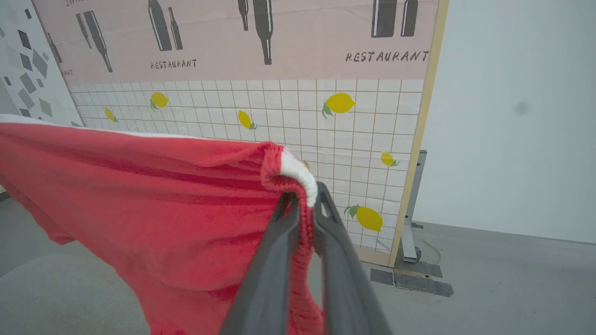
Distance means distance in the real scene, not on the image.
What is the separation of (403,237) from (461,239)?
232 mm

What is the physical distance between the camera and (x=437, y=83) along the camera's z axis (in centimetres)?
63.3

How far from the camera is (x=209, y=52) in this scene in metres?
0.62

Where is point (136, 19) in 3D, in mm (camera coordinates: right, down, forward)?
(-465, -426, 637)

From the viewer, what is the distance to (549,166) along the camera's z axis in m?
0.64

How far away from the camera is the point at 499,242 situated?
0.78 metres

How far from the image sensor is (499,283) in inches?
26.85

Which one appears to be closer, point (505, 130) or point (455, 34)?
point (455, 34)

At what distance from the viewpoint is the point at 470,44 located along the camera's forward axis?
573 millimetres

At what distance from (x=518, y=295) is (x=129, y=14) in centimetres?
139.8

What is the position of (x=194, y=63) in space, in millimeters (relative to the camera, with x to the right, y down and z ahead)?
(-297, -295, 650)

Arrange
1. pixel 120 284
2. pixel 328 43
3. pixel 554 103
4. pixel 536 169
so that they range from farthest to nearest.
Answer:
pixel 536 169 → pixel 554 103 → pixel 328 43 → pixel 120 284

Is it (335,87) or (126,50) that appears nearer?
(335,87)

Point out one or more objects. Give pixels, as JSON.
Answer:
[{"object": "garment", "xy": [153, 210]}]

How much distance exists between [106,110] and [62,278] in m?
0.68

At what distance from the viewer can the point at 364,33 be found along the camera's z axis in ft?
1.62

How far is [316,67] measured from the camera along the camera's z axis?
55.5cm

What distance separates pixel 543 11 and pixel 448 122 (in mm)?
319
